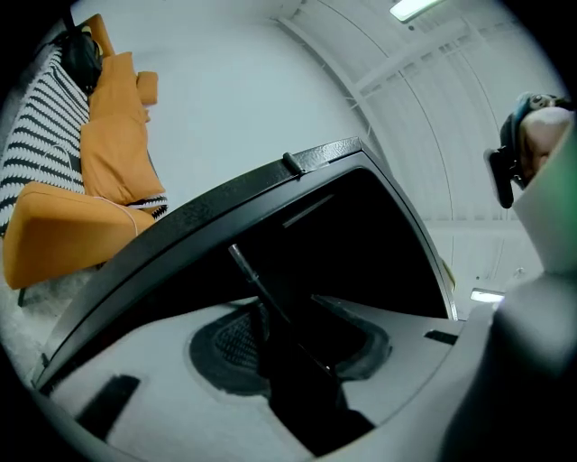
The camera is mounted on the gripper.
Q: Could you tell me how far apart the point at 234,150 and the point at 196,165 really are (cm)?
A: 23.9 centimeters
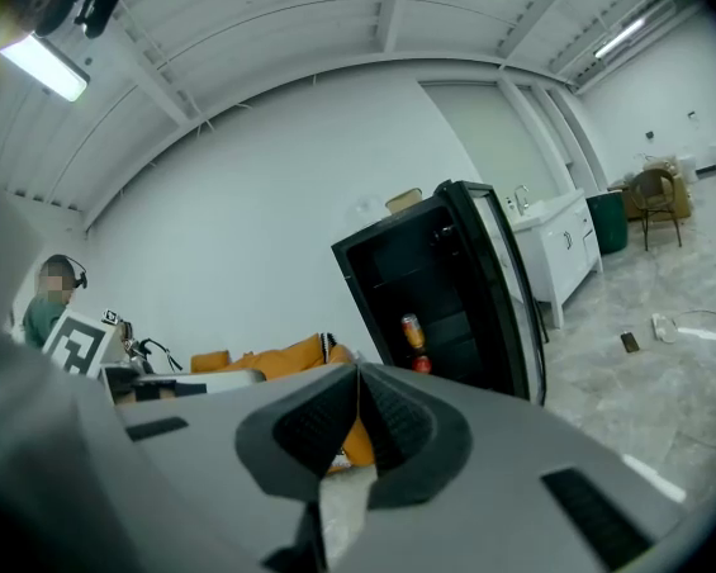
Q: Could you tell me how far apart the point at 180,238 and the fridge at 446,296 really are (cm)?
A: 194.1 centimeters
